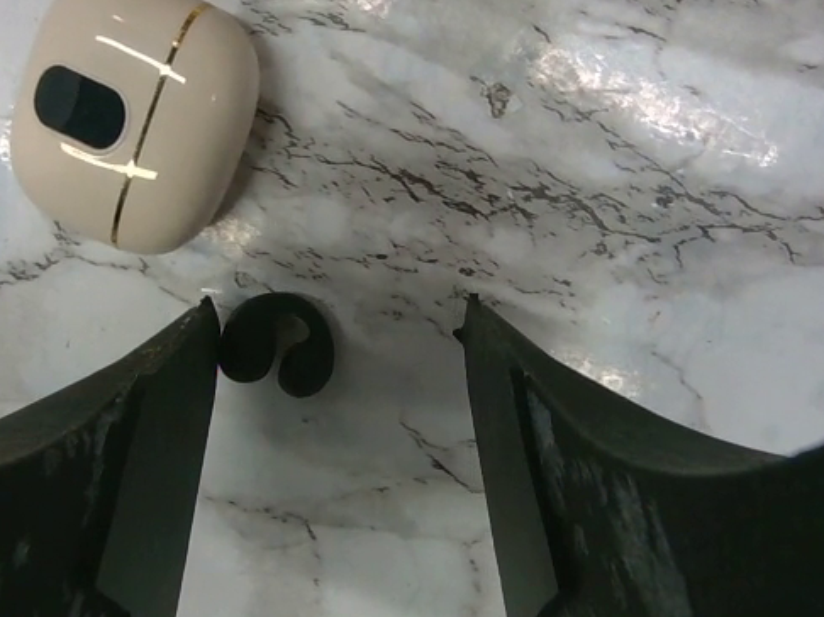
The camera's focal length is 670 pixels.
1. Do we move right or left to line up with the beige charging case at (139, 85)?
left
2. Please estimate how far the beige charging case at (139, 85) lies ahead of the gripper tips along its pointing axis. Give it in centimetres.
2.0
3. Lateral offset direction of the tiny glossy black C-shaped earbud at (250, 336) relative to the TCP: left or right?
left
